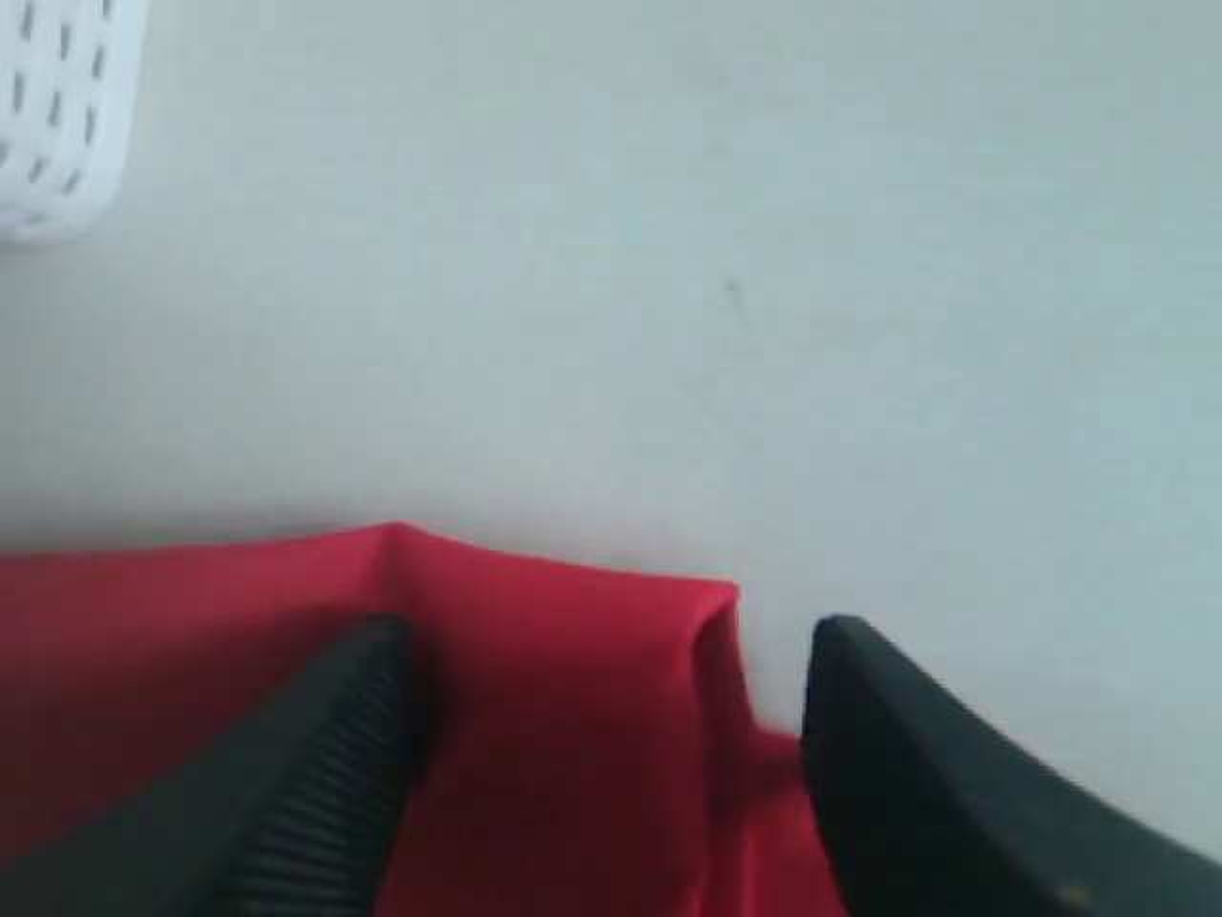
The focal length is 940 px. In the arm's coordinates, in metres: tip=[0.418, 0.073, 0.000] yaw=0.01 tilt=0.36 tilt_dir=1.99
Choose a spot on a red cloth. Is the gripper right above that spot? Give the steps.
Red cloth: pixel (608, 782)
Where the gripper would land: (619, 686)
Gap right in the picture ≈ -0.001 m
Gap up in the picture ≈ -0.012 m
Picture right, in the arm's axes = (cos(yaw), sin(yaw)) = (cos(0.01), sin(0.01)) = (1.000, 0.010)
Picture up, in the arm's axes = (-sin(yaw), cos(yaw)) = (-0.010, 1.000)
Move = gap right × picture right + gap up × picture up = -0.001 × (1.000, 0.010) + (-0.012) × (-0.010, 1.000) = (-0.001, -0.012) m
Target = tip + move = (0.418, 0.073) + (-0.001, -0.012) = (0.417, 0.061) m
Length of the move = √((-0.001)² + (-0.012)²) = 0.012 m
Lined up (within 0.02 m)? 0.012 < 0.02, so yes
